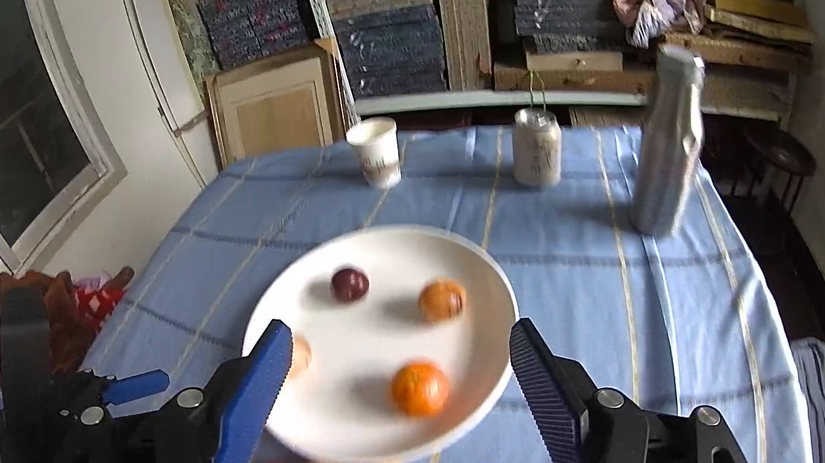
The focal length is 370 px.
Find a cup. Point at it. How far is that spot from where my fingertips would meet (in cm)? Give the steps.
Where the fingertips would meet: at (406, 330), depth: about 12.9 cm
Cup: at (371, 137), depth: about 52.9 cm
Ahead = object depth - fingertip depth = 52.9 - 12.9 = 40.0 cm
Right of the fingertips: about -4.7 cm
Down from the fingertips: about -16.9 cm
Distance = sqrt(ahead^2 + right^2 + down^2) = sqrt(40.0^2 + (-4.7)^2 + (-16.9)^2) = 43.7 cm
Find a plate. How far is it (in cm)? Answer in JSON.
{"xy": [335, 414], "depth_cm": 28.4}
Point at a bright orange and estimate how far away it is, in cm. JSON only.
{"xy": [418, 387], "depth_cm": 25.1}
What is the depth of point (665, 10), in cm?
78.4
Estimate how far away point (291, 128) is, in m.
1.38
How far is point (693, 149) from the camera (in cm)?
27.8
